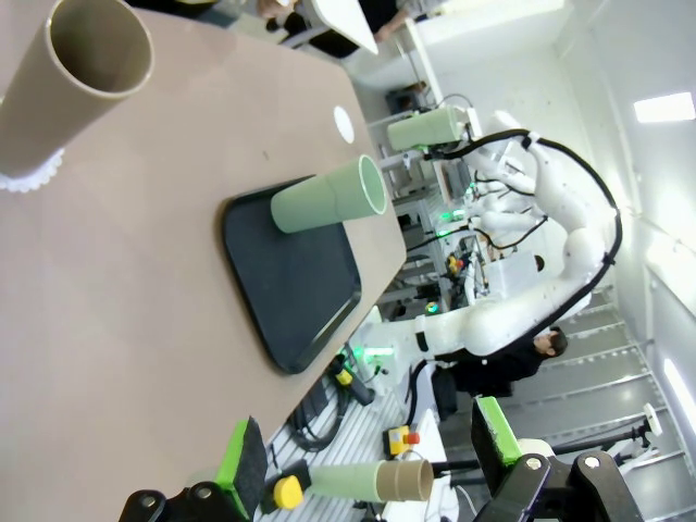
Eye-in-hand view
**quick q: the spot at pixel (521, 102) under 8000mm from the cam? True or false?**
true

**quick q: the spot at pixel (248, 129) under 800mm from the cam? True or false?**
true

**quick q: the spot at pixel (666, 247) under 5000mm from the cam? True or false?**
true

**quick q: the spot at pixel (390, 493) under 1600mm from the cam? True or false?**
true

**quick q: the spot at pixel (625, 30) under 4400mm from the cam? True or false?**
true

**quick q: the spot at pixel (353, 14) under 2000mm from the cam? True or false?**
true

